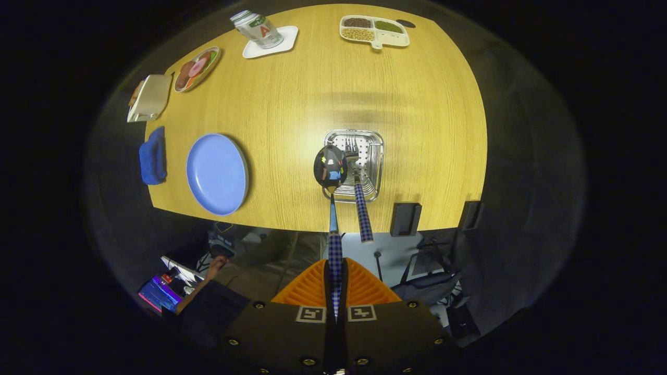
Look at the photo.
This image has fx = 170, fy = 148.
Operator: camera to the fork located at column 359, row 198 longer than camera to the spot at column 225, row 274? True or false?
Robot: False.
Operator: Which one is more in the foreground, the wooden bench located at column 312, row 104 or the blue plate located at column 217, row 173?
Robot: In the depth comparison of the wooden bench located at column 312, row 104 and the blue plate located at column 217, row 173, the closer one is the wooden bench.
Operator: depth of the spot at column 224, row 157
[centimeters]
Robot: Measured from the camera, the spot at column 224, row 157 is 31.6 cm away.
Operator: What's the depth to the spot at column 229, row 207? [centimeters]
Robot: The distance from the camera to the spot at column 229, row 207 is 34.0 cm.
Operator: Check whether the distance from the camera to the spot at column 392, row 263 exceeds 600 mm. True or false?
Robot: True.
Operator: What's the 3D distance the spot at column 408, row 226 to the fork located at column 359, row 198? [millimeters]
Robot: The real-world distance between the spot at column 408, row 226 and the fork located at column 359, row 198 is approximately 180 mm.
